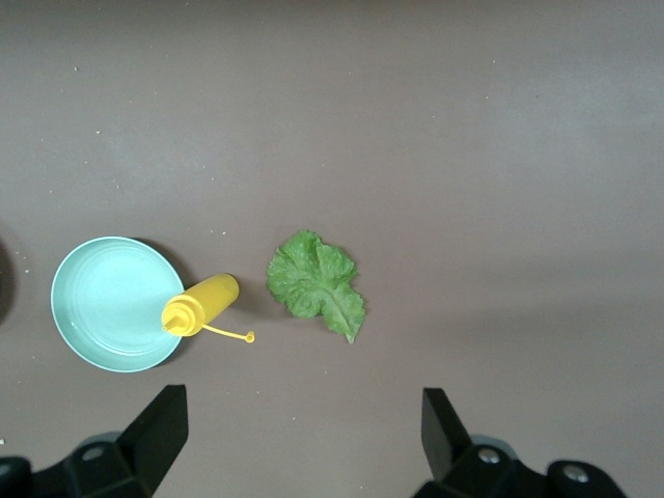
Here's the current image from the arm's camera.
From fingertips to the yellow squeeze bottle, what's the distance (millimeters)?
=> approx 302mm
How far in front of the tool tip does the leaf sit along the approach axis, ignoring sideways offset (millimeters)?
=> Approx. 393mm.
